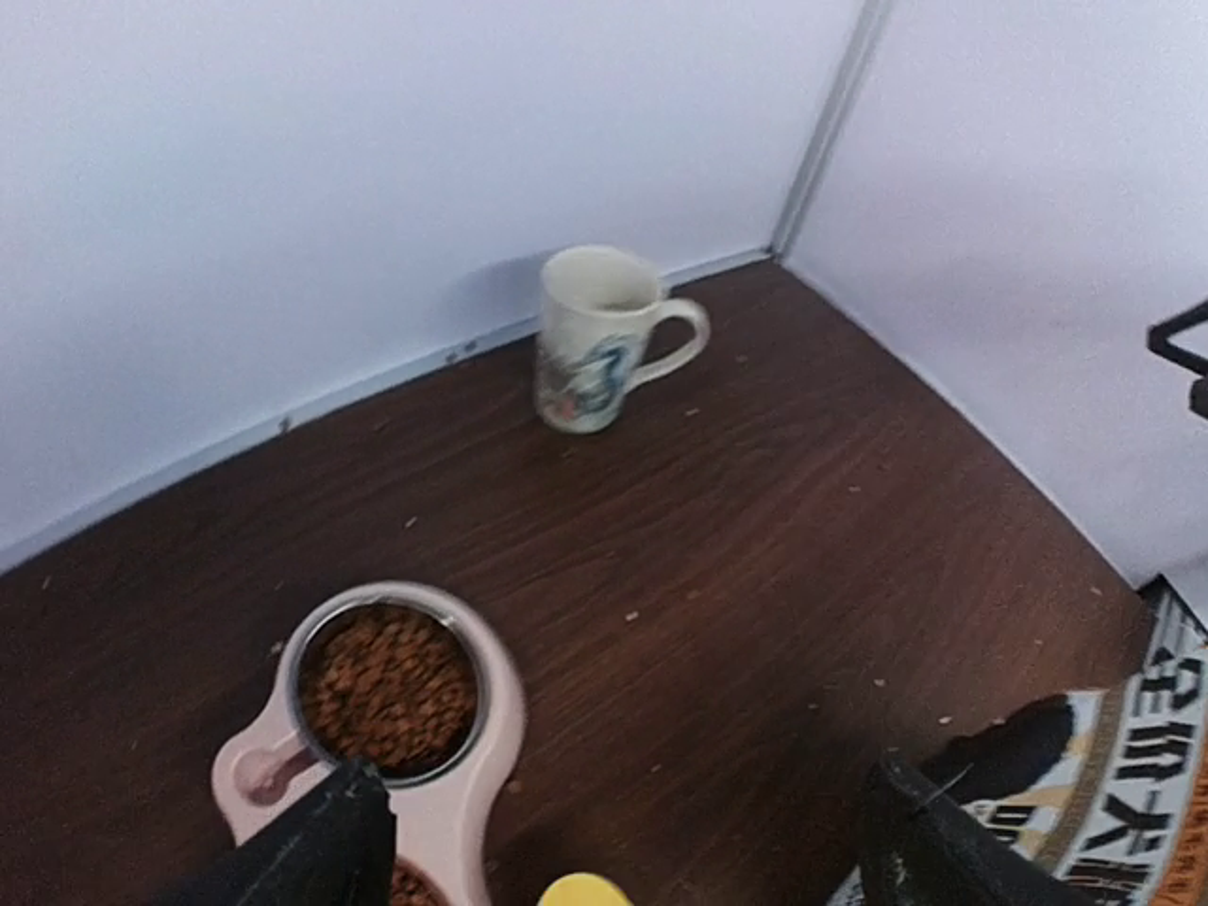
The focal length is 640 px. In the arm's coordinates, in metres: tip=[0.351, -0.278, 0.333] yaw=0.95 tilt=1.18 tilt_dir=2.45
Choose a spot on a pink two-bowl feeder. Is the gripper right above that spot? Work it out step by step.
Pink two-bowl feeder: at (270, 763)
Where the gripper would land: below the image
Error right in the image ~ -0.152 m
Error up in the image ~ 0.053 m
Image right, in the arm's axes = (cos(yaw), sin(yaw)) = (cos(0.95), sin(0.95)) = (0.582, 0.813)
Image up, in the arm's axes = (-sin(yaw), cos(yaw)) = (-0.813, 0.582)
Move = error right * image right + error up * image up = -0.152 * (0.582, 0.813) + 0.053 * (-0.813, 0.582) = (-0.132, -0.093) m
New position = tip + move = (0.351, -0.278) + (-0.132, -0.093) = (0.219, -0.371) m
Distance to move = sqrt((-0.132)**2 + (-0.093)**2) = 0.161 m
Lined up (within 0.02 m)? 0.161 >= 0.02, so no
